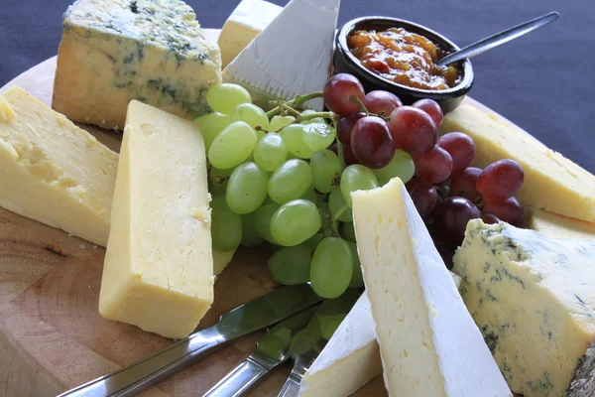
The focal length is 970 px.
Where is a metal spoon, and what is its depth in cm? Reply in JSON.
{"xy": [498, 39], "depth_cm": 48.3}
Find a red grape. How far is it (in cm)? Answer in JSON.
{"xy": [372, 142], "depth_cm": 37.5}
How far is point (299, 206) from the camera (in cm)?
37.7
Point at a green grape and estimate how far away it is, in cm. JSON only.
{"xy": [331, 267], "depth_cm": 37.6}
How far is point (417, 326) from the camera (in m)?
0.33
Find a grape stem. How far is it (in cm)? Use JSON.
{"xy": [295, 102], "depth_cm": 42.1}
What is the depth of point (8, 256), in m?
0.38
